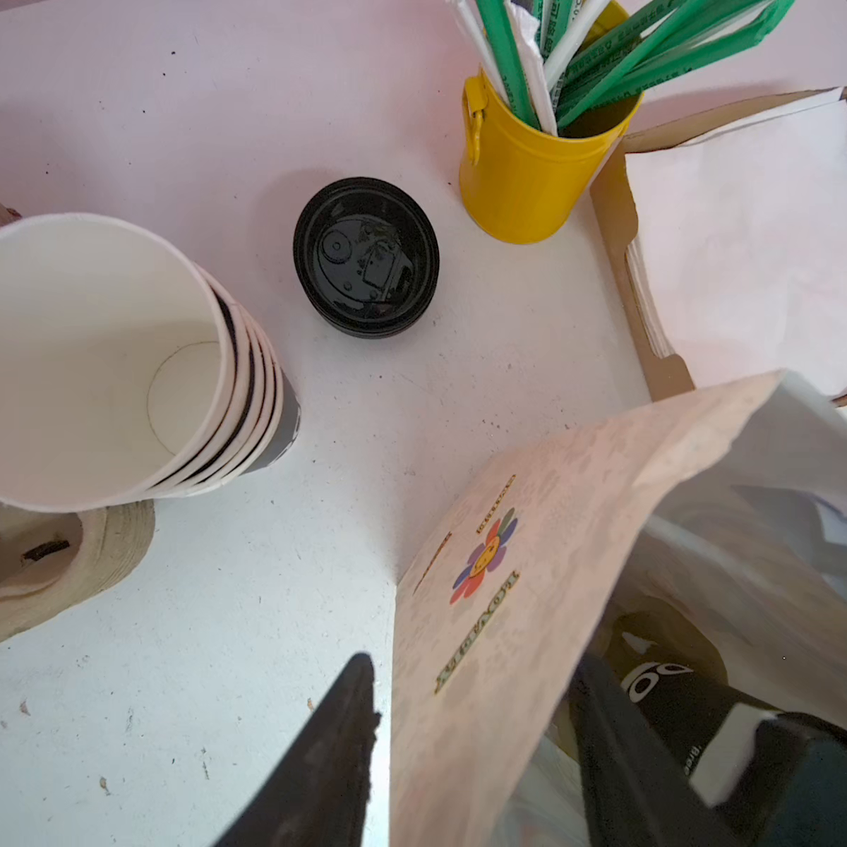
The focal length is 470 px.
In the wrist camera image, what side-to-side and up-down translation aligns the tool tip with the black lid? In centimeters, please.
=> 7.2cm to the left and 4.3cm up
